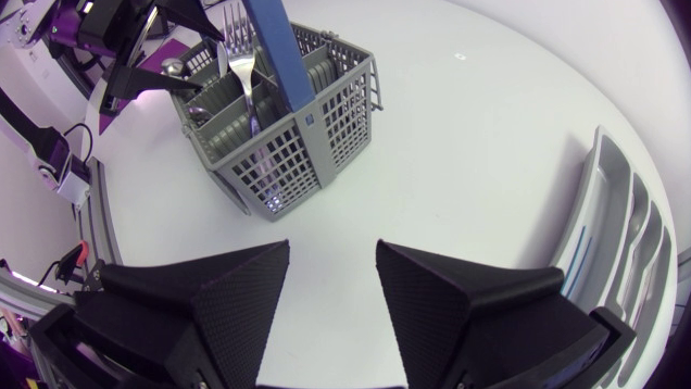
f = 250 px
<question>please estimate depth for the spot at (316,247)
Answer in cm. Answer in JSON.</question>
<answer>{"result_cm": 23.4}</answer>
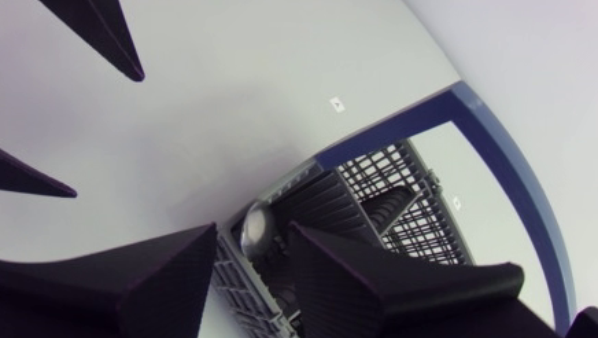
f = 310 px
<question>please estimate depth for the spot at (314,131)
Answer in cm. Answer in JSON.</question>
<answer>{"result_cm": 33.3}</answer>
